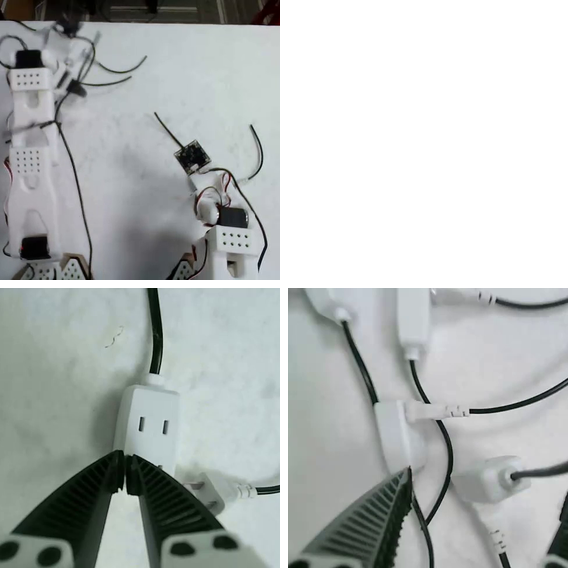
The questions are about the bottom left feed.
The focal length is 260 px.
How far does the camera sit from the two-prong plug at (216, 493)? In millimeters, please.
169 mm.
the depth at the outlet socket at (149, 425)? In millimeters, please.
150 mm.
How far does the spot at (66, 343) lie from the point of view of this shot? In millimeters, please.
142 mm.
Need the farther of the spot at (113, 432) and the spot at (267, 472) from the camera.
The spot at (267, 472).
For my depth test, please say which of the spot at (43, 449) and the spot at (267, 318) is the farther object.
The spot at (267, 318).
Taking depth into account, what's the distance between the two-prong plug at (216, 493) and the outlet socket at (149, 425)? In millimeters, please.
63 mm.
The spot at (231, 308) closer than 71 mm to the lens?
No.
